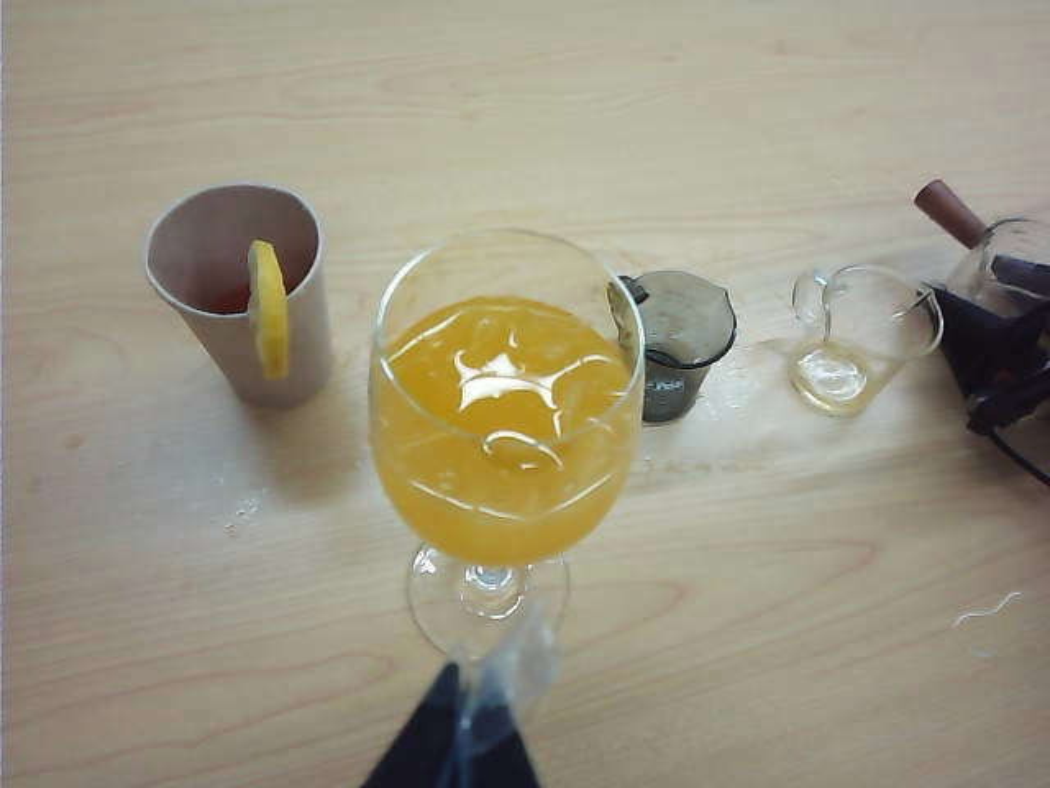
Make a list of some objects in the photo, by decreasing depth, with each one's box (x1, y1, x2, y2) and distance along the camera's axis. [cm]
- clear glass cup: [789, 266, 943, 415]; 44.4 cm
- clear glass cup: [947, 218, 1050, 317]; 41.4 cm
- white cup: [144, 184, 331, 407]; 34.3 cm
- yellow lemon slice: [248, 240, 289, 379]; 27.1 cm
- wine glass: [369, 230, 643, 657]; 20.0 cm

